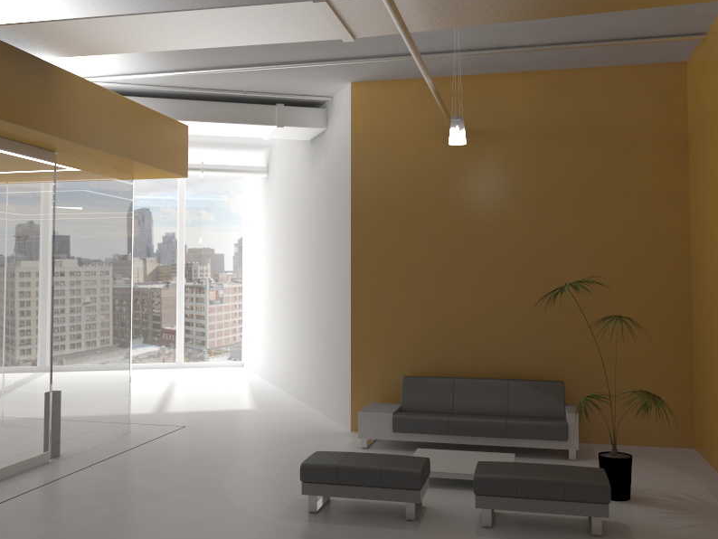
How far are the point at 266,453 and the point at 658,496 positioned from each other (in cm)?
401

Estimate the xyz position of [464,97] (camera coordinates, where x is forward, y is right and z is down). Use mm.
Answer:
(10077, 1321, -2164)

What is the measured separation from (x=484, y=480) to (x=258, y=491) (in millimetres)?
2166

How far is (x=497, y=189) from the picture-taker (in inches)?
393

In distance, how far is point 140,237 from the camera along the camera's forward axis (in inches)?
682

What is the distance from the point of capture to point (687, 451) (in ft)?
30.6

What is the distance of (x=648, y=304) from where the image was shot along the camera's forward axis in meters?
9.59

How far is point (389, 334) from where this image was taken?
33.6 ft

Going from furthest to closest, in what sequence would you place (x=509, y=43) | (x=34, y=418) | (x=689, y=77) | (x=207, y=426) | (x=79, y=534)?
(x=207, y=426)
(x=689, y=77)
(x=509, y=43)
(x=34, y=418)
(x=79, y=534)

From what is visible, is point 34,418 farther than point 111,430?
No

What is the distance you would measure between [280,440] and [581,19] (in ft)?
18.9

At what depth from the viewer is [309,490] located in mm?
6640

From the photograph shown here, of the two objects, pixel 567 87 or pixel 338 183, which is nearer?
pixel 567 87

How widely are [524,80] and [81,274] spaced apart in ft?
19.0

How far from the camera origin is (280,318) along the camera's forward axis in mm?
14319

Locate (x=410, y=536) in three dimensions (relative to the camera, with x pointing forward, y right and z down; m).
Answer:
(6.09, 0.38, 1.99)

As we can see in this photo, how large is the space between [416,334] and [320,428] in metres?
1.79

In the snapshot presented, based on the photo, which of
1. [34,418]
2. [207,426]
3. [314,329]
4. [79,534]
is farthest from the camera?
[314,329]

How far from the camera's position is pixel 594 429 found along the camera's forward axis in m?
9.70

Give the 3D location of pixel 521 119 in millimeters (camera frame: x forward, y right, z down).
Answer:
(9924, 1995, -1844)

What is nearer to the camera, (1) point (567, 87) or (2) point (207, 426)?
(1) point (567, 87)

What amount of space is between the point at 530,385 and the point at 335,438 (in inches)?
95.2

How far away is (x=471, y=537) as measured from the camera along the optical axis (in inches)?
240
